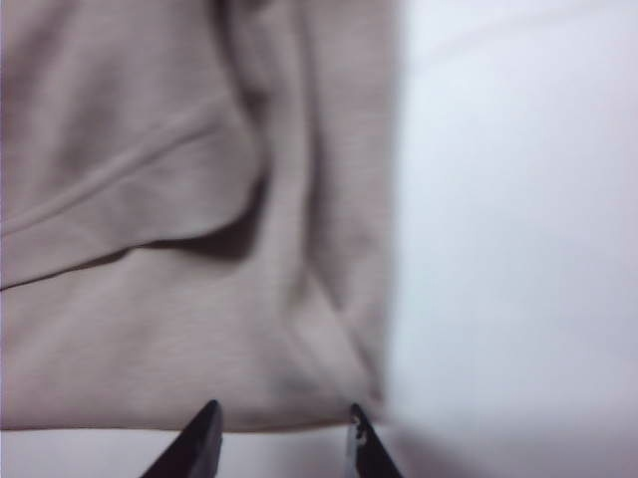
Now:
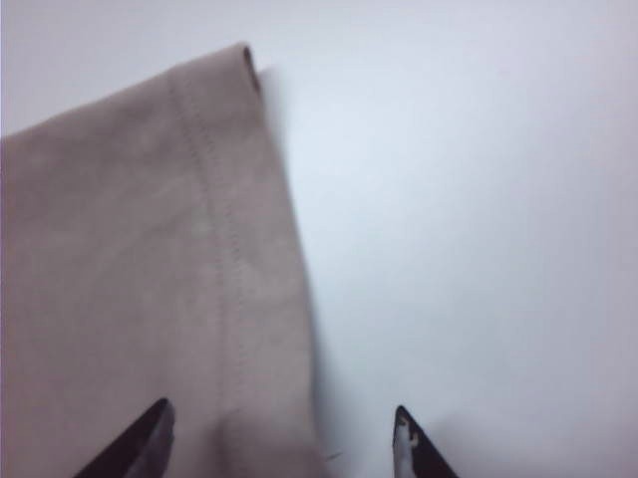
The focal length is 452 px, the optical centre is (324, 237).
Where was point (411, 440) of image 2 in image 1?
on the gripper
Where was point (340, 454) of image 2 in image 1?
out of view
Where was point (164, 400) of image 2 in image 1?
on the gripper
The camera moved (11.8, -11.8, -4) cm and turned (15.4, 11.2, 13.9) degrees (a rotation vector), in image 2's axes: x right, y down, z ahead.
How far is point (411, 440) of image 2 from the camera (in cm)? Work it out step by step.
In image 1: it moves with the camera, so can't triangulate
Depth ≈ 9.0 cm
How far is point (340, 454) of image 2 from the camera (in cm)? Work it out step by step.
In image 1: out of view, so can't triangulate
Depth ≈ 12.5 cm
